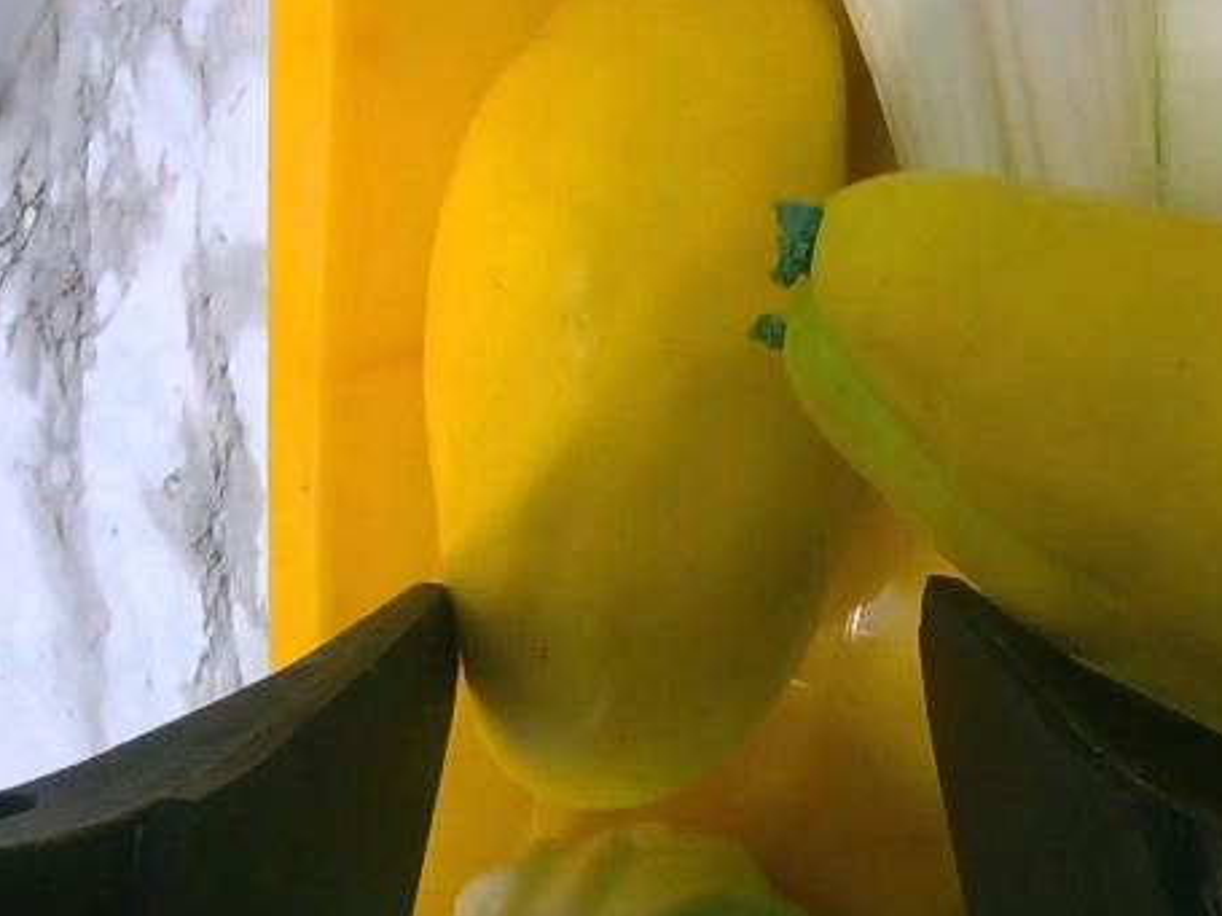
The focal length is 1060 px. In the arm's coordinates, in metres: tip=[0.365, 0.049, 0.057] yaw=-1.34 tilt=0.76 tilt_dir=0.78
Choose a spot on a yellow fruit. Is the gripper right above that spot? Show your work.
Yellow fruit: at (629, 412)
Where the gripper would land: (686, 609)
Offset right in the image ≈ 0.003 m
Offset up in the image ≈ 0.032 m
Image right, in the arm's axes = (cos(yaw), sin(yaw)) = (cos(-1.34), sin(-1.34)) = (0.229, -0.973)
Image up, in the arm's axes = (-sin(yaw), cos(yaw)) = (0.973, 0.229)
Move = offset right × image right + offset up × image up = 0.003 × (0.229, -0.973) + 0.032 × (0.973, 0.229) = (0.032, 0.004) m
Target = tip + move = (0.365, 0.049) + (0.032, 0.004) = (0.397, 0.053) m
Length of the move = √(0.032² + 0.004²) = 0.032 m
Lined up (within 0.02 m)? 0.032 ≥ 0.02, so no
